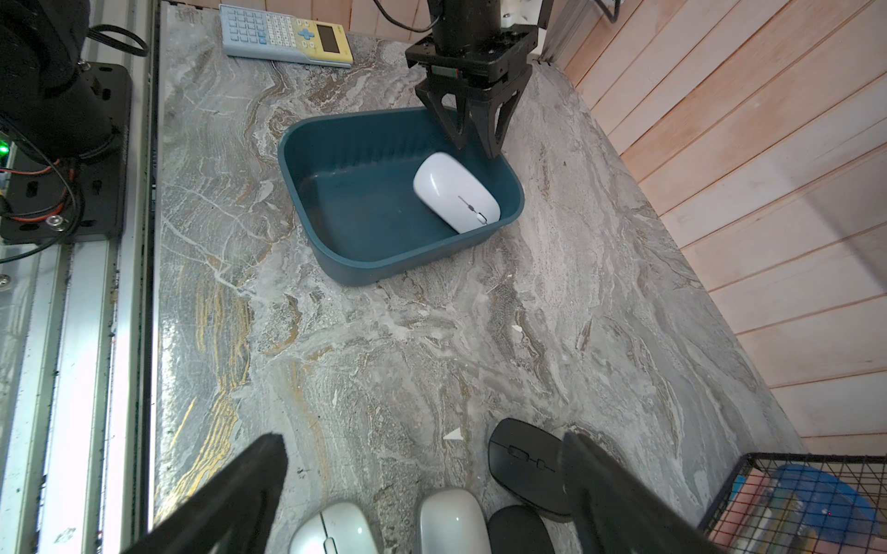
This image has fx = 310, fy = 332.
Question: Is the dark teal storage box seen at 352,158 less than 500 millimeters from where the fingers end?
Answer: yes

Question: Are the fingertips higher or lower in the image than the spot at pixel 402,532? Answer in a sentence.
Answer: In the image, the fingertips appear higher than the spot at pixel 402,532.

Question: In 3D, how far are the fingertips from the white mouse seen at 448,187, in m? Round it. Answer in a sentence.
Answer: The gap between the jaw tips and the white mouse seen at 448,187 is about 0.31 meters.

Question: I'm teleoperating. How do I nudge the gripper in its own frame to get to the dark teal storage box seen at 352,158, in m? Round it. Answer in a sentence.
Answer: It's 0.09 meters left, 0.04 meters up and 0.31 meters forward in the gripper's frame.

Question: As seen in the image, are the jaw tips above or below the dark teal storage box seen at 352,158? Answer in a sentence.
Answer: In the image, the jaw tips are below the dark teal storage box seen at 352,158.

